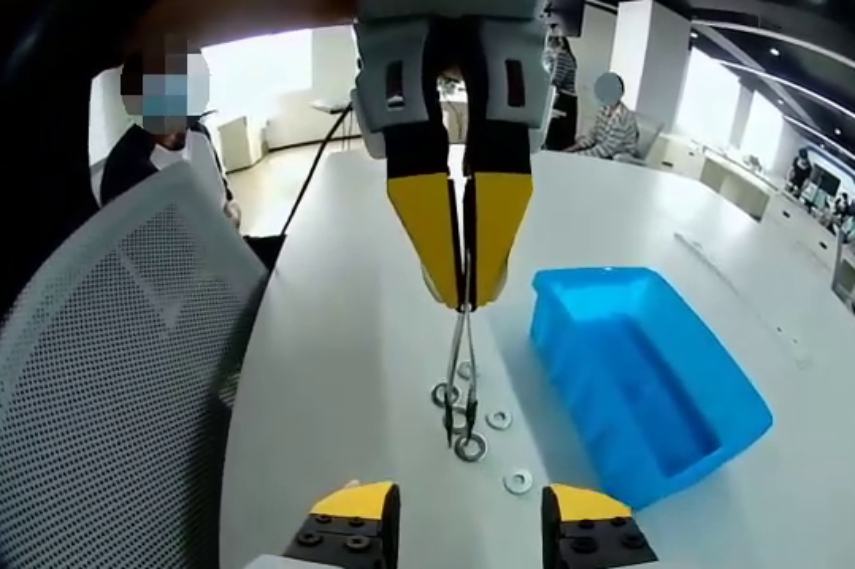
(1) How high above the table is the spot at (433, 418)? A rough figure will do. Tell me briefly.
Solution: It's 0 cm up.
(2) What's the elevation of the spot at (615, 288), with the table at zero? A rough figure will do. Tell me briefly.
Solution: Its height is 4 cm.
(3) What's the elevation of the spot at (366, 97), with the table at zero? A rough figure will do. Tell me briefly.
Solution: Its height is 17 cm.
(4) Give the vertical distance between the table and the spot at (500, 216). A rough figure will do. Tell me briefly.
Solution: It's 13 cm up.
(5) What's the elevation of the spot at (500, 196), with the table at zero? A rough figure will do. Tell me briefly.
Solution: Its height is 14 cm.
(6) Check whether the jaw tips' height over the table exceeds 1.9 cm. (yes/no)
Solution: Yes.
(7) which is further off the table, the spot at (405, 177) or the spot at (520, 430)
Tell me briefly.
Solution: The spot at (405, 177) is higher.
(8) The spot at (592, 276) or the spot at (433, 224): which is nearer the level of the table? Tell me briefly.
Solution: The spot at (592, 276) is lower.
